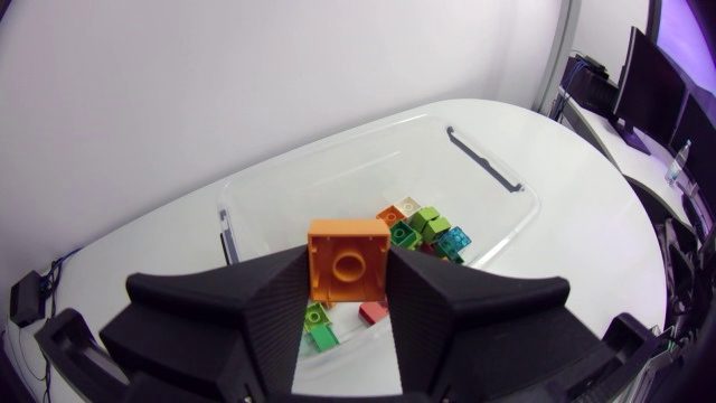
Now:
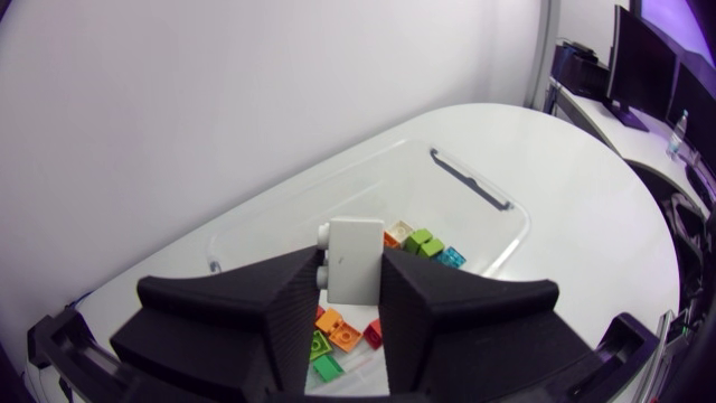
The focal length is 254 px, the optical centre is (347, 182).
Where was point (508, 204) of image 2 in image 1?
[519, 186]
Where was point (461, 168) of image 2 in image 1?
[476, 148]
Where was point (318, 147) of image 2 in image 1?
[328, 121]
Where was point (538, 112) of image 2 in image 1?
[545, 117]
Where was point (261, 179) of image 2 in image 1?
[268, 147]
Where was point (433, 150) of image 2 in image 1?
[450, 128]
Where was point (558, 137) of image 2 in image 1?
[563, 143]
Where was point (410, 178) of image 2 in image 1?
[423, 154]
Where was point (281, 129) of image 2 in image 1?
[295, 98]
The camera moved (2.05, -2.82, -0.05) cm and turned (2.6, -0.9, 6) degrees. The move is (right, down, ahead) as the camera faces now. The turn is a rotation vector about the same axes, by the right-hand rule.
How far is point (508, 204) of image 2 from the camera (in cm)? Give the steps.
In image 1: (519, 186)
Lens distortion: too large to triangulate
Depth ≈ 22.3 cm
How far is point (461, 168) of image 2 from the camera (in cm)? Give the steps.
In image 1: (476, 148)
Lens distortion: too large to triangulate
Depth ≈ 27.0 cm
